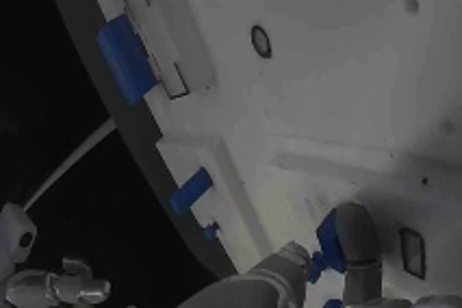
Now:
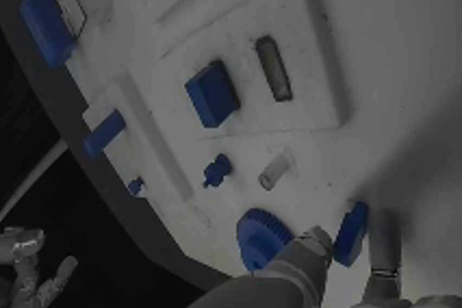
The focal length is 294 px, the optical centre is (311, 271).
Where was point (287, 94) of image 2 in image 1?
[417, 276]
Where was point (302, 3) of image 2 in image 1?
[461, 235]
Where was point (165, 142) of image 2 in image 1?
[255, 212]
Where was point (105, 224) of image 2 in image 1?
[149, 207]
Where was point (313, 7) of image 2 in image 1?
out of view
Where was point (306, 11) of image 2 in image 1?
out of view
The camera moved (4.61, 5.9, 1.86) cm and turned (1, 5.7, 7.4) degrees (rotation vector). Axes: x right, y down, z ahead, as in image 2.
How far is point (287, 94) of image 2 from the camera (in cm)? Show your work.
Same point in image 1: (417, 276)
Lens distortion: too large to triangulate
Depth ≈ 11.6 cm
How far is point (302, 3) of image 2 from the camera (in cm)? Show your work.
Same point in image 1: (461, 235)
Lens distortion: too large to triangulate
Depth ≈ 8.5 cm
